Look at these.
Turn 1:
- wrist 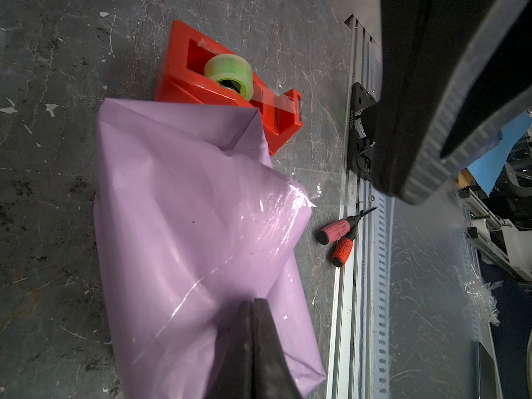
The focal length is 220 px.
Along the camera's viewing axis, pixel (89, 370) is 6.2 inches out.
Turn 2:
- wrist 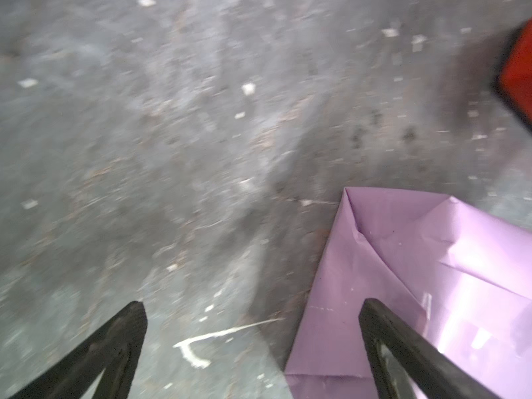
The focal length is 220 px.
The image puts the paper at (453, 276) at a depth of 4.1 inches.
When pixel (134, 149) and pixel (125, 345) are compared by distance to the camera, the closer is pixel (125, 345).
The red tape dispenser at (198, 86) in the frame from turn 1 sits 7.1 inches from the camera.
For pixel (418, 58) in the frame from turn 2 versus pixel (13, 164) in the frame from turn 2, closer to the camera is pixel (13, 164) in the frame from turn 2.
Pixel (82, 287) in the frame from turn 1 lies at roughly 6.4 inches from the camera.
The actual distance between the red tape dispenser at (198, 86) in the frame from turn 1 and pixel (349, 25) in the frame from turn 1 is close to 22.3 inches.
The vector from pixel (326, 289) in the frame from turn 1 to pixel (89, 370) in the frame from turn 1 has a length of 10.1 inches.
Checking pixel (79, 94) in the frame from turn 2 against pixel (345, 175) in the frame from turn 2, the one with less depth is pixel (79, 94) in the frame from turn 2.
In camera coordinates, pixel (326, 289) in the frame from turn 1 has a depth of 12.2 inches.
